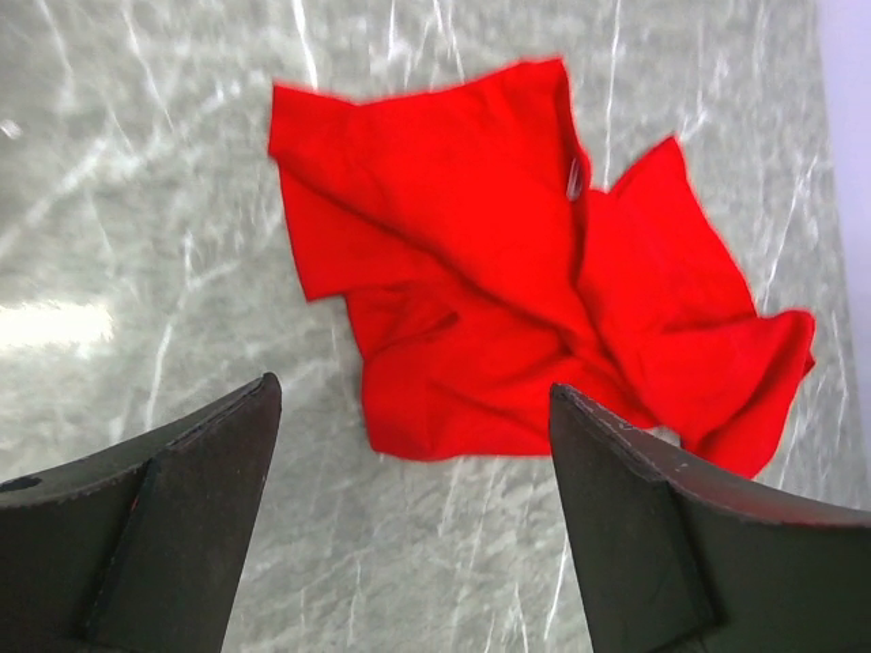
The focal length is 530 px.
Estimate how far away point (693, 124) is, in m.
0.494
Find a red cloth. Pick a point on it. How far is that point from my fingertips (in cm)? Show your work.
Where the fingertips would meet: at (412, 393), depth ≈ 14.9 cm
Red cloth: at (491, 289), depth ≈ 33.3 cm
Ahead = object depth − fingertip depth = 33.3 − 14.9 = 18.4 cm
Right of the fingertips ≈ 4.2 cm
Down from the fingertips ≈ -4.3 cm
Total distance = √(ahead² + right² + down²) = √(18.4² + 4.2² + (-4.3)²) = 19.4 cm
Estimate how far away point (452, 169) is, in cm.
31.4
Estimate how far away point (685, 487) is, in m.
0.077
